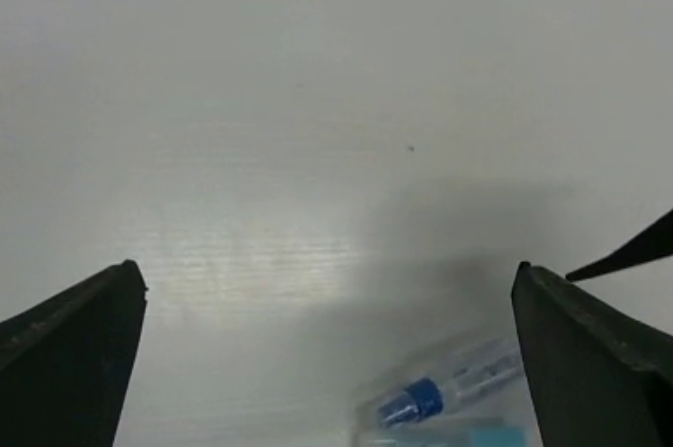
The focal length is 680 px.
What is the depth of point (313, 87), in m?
0.430
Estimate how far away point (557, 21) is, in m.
0.538
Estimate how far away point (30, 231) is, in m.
0.343
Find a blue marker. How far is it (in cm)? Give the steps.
Location: (483, 368)
Opposite edges: (436, 362), (461, 409)
Size in pixels = √((461 − 436)² + (409 − 362)²) = 53 px
Real size ≈ 3.3 cm
Depth = focal length × real size ÷ size in pixels = 680 × 3.3 ÷ 53 = 42.3 cm
